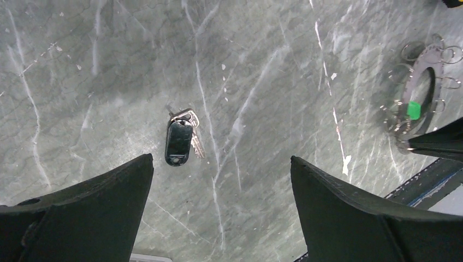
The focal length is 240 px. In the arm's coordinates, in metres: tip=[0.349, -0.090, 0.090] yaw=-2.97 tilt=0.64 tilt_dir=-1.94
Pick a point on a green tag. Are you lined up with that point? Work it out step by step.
Green tag: pixel (414, 110)
Where the gripper would land if it went straight down: (193, 123)
Error right in the image ≈ 0.315 m
Error up in the image ≈ -0.014 m (as if seen from straight overhead; perspective puts the point's pixel above the landing spot)
Image right, in the arm's axes = (cos(yaw), sin(yaw)) = (cos(-2.97), sin(-2.97)) = (-0.985, -0.171)
Image up, in the arm's axes = (-sin(yaw), cos(yaw)) = (0.171, -0.985)
Move = error right · image right + error up · image up = 0.315 · (-0.985, -0.171) + (-0.014) · (0.171, -0.985) = (-0.313, -0.040) m
New position = tip + move = (0.349, -0.090) + (-0.313, -0.040) = (0.036, -0.130) m
Distance to move = √((-0.313)² + (-0.040)²) = 0.316 m
Lined up (within 0.02 m)? 0.316 ≥ 0.02, so no
